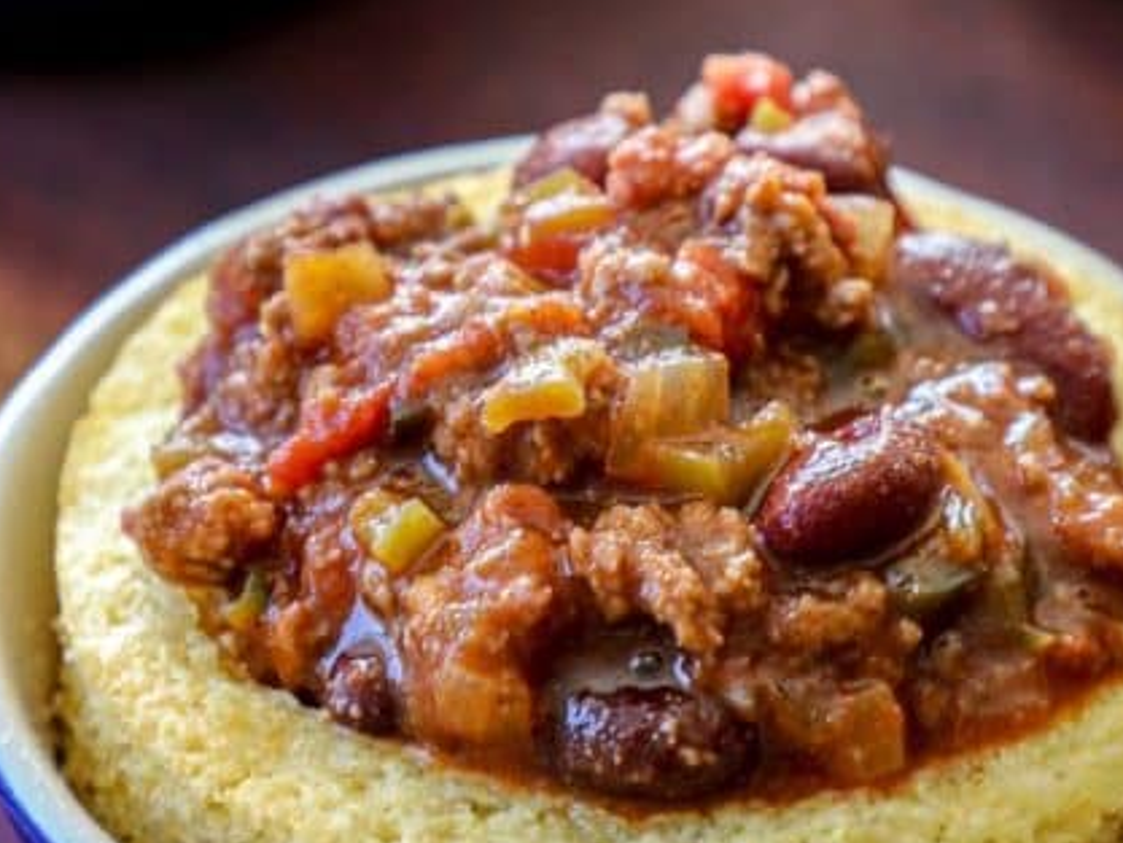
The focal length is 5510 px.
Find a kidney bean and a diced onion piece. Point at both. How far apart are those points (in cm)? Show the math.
Kidney bean: at (1013, 319), depth ≈ 42.0 cm
Diced onion piece: at (717, 459), depth ≈ 40.0 cm
Gap in the image plane ≈ 2.6 cm
Depth gap = 42.0 − 40.0 = 2.0 cm
Total distance = √(gap in the image plane² + depth gap²) = √(2.6² + 2.0²) = 3.3 cm
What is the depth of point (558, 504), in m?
0.40
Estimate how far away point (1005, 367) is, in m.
0.42
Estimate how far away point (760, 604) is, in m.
0.39
